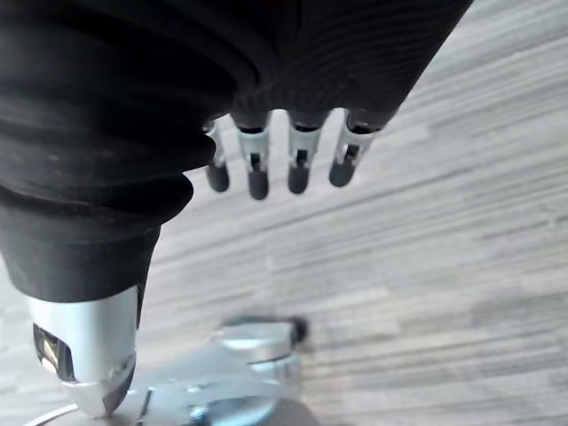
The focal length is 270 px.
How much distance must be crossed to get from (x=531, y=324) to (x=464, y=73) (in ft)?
1.689

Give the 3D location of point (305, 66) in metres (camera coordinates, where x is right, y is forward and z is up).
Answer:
(0.008, 0.070, 0.041)

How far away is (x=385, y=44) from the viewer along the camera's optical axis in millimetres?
66

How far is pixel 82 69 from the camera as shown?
0.114 feet

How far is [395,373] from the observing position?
0.503 metres

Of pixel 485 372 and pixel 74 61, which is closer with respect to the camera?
pixel 74 61

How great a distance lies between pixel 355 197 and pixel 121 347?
0.554 metres

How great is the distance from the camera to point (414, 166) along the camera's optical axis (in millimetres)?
569

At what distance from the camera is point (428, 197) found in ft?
1.797

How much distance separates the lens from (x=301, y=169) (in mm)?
177

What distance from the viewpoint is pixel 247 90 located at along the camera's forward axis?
0.221 ft

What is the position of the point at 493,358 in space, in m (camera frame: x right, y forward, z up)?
(0.377, 0.462, -0.234)

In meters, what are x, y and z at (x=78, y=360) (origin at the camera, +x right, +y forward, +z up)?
(-0.074, 0.099, -0.051)

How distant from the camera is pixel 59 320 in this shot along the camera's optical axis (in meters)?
0.061

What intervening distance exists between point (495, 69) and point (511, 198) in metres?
0.284

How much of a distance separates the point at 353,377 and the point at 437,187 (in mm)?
414

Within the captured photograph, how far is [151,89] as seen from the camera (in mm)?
44

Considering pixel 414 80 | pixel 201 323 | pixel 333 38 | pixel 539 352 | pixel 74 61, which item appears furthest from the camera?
pixel 201 323

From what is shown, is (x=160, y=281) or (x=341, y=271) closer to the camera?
(x=341, y=271)

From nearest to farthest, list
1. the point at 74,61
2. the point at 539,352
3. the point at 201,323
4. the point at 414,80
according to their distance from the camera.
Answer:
the point at 74,61 → the point at 414,80 → the point at 539,352 → the point at 201,323

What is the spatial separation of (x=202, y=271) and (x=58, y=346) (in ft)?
1.929

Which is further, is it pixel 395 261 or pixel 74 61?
pixel 395 261

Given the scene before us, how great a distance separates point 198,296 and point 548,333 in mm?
690
